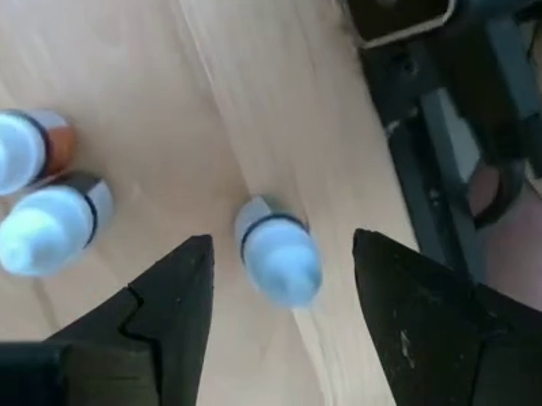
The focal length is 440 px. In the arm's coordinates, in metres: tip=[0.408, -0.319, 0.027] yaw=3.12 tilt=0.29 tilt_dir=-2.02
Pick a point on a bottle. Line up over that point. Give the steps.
Bottle: at (6, 150)
Spot straight below the gripper: (280, 243)
Gap right in the picture ≈ -0.059 m
Gap up in the picture ≈ 0.024 m
Picture right, in the arm's axes = (cos(yaw), sin(yaw)) = (cos(3.12), sin(3.12)) = (-1.000, 0.022)
Picture up, in the arm's axes = (-sin(yaw), cos(yaw)) = (-0.022, -1.000)
Move = gap right · picture right + gap up · picture up = -0.059 · (-1.000, 0.022) + 0.024 · (-0.022, -1.000) = (0.058, -0.025) m
Goal = tip + move = (0.408, -0.319) + (0.058, -0.025) = (0.466, -0.344) m
Length of the move = √(0.058² + (-0.025)²) = 0.063 m
Lined up before the move (within 0.02 m)? 0.063 ≥ 0.02, so no
